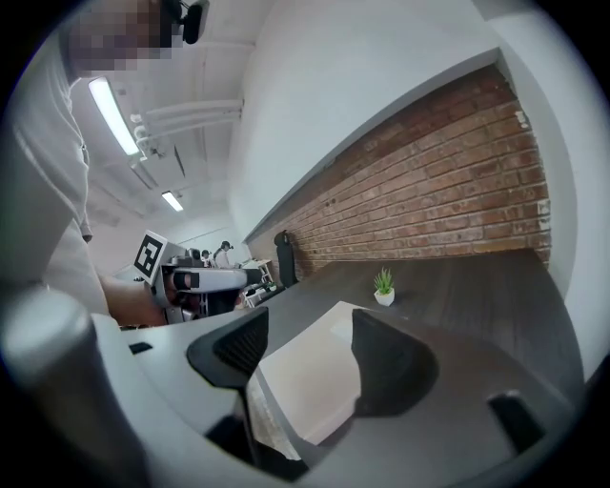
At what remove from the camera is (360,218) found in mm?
838

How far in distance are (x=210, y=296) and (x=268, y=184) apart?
139.1 cm

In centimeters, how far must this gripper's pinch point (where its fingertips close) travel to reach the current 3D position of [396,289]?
52.8

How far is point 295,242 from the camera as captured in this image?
5.399 feet

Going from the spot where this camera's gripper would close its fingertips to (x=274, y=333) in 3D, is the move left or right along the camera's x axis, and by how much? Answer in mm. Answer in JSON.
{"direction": "left", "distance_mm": 131}

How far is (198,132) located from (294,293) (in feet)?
8.894

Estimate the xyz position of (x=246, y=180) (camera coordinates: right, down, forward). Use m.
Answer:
(-0.944, -0.862, 1.952)

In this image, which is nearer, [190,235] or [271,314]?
[271,314]

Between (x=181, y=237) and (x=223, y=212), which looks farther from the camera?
(x=223, y=212)

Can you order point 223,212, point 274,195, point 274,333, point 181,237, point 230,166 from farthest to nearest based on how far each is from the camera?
point 223,212 > point 181,237 > point 230,166 > point 274,195 > point 274,333

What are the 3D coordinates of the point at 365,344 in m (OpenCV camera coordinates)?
(0.034, 0.064, 0.071)

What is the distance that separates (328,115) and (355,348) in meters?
0.859

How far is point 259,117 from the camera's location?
3.575 ft

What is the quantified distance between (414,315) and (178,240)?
203.75 inches

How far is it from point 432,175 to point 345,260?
0.779 meters

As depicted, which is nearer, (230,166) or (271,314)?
(271,314)

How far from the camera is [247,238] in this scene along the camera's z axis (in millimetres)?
3618

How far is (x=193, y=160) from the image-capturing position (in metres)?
2.107

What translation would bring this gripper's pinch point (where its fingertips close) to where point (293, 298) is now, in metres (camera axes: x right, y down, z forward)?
(-0.085, 0.286, 0.654)

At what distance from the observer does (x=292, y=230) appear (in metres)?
1.612

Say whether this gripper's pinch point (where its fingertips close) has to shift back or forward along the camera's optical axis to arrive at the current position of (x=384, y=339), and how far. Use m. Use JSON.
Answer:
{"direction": "back", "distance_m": 0.050}

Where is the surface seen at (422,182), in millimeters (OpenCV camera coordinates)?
(487, -240, 498)

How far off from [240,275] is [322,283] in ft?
2.323

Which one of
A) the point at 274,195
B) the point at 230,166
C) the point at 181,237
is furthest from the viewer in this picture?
the point at 181,237

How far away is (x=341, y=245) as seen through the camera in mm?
1054

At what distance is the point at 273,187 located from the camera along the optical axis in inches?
52.13

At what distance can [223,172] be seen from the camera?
2980 mm
